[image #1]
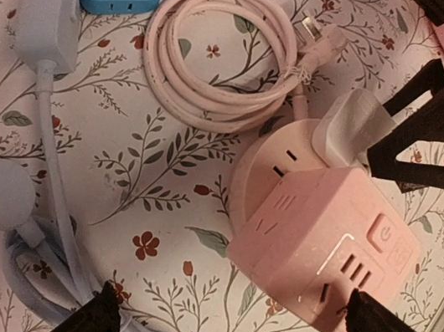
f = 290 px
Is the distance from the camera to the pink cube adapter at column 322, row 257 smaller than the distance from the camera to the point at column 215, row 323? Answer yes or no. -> yes
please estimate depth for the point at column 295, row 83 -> 0.170 metres or so.
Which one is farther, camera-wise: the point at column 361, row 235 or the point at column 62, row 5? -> The point at column 62, row 5, by depth.
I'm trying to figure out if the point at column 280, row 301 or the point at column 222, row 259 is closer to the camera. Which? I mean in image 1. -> The point at column 280, row 301, I think.
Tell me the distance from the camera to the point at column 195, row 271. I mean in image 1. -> Roughly 0.168 metres.
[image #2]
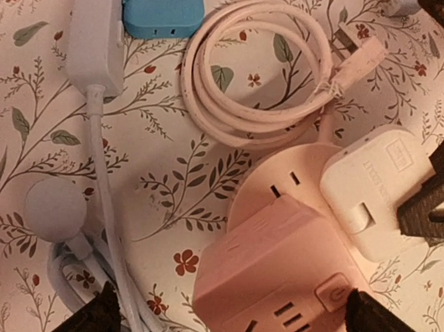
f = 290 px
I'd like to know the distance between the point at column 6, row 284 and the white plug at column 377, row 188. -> approx 0.242 metres
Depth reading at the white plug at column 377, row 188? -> I'd estimate 0.122 metres.
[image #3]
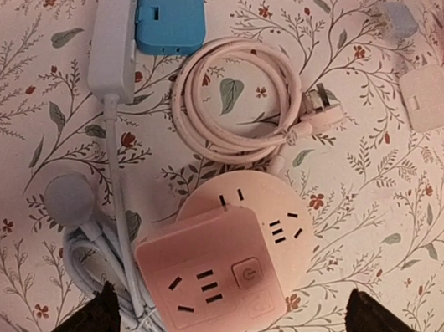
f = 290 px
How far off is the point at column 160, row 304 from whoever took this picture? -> Somewhere near 0.118 metres.
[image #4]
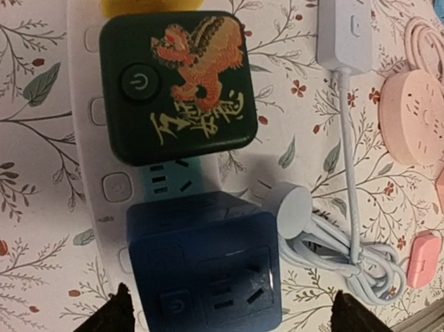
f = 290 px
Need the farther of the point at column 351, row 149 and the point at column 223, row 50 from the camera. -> The point at column 351, row 149, I'd say.
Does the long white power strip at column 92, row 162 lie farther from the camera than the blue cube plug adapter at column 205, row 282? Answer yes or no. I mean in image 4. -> yes
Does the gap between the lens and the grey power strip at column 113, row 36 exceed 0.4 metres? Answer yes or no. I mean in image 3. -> no
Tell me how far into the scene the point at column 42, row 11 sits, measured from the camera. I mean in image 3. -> Maybe 0.214 metres.
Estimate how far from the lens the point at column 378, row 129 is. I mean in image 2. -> 0.123 metres from the camera.
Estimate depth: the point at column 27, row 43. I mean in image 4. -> Looks like 0.148 metres.
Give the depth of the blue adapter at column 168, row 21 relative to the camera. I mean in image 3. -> The camera is 0.208 metres from the blue adapter at column 168, row 21.
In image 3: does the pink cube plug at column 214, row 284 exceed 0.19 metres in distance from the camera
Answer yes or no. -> no
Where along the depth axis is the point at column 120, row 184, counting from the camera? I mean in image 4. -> Its depth is about 0.147 metres.
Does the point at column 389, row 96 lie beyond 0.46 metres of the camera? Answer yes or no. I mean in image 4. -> no
